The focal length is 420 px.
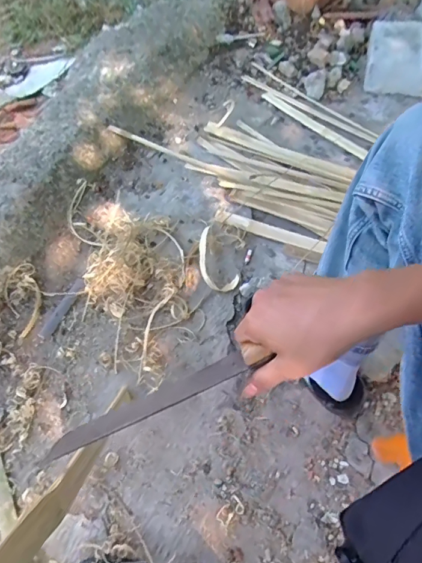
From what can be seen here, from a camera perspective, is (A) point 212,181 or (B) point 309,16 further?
(B) point 309,16

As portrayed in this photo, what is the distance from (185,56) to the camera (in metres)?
1.270

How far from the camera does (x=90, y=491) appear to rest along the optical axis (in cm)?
73.8

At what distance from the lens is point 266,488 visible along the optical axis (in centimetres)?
72.5

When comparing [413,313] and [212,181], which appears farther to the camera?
[212,181]

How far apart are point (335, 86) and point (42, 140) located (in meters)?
0.829

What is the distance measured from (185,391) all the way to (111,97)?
3.196 ft

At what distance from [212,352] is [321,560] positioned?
0.378m

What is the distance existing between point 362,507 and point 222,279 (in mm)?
569

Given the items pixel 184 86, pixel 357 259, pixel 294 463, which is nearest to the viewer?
pixel 357 259

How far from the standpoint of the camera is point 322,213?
3.093ft

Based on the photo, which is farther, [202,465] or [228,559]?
[202,465]

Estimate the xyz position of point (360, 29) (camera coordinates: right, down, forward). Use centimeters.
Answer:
(46.8, -78.6, 129.3)

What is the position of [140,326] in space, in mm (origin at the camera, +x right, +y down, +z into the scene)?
(-144, 92, 880)

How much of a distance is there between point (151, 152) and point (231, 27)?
0.574 metres

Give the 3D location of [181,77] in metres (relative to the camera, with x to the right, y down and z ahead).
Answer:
(-0.087, -0.611, 1.250)

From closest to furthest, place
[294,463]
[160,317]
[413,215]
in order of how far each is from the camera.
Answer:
[413,215]
[294,463]
[160,317]

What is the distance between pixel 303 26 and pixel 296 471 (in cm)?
129.5

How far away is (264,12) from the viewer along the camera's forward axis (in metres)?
1.374

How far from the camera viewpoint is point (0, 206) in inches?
37.24

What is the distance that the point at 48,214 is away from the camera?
0.995 metres

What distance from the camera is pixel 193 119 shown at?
3.857 feet

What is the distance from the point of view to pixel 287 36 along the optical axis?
1.336 meters
